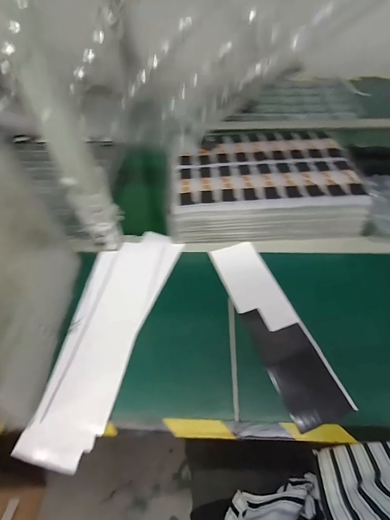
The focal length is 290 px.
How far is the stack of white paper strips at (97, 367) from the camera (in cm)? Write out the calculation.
Endpoints: (152, 231), (47, 470)
Real size ≈ 41.5 cm
Size in pixels = sqrt((152 - 47)^2 + (470 - 231)^2) = 261 px
Distance = focal length * real size / size in pixels = 290 * 41.5 / 261 = 46.1 cm
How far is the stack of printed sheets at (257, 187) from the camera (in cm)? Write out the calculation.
Endpoints: (169, 192), (364, 183)
Real size ≈ 40.1 cm
Size in pixels = sqrt((364 - 169)^2 + (192 - 183)^2) = 195 px
Distance = focal length * real size / size in pixels = 290 * 40.1 / 195 = 59.6 cm
